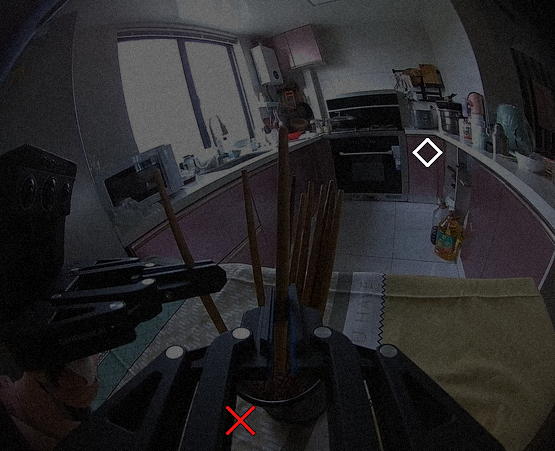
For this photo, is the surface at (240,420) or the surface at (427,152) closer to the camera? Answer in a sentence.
Between the surface at (240,420) and the surface at (427,152), the lens is nearest to the surface at (240,420).
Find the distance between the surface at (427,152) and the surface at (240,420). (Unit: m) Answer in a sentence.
In the real scene, the surface at (427,152) and the surface at (240,420) are separated by 2.35m, point to point.
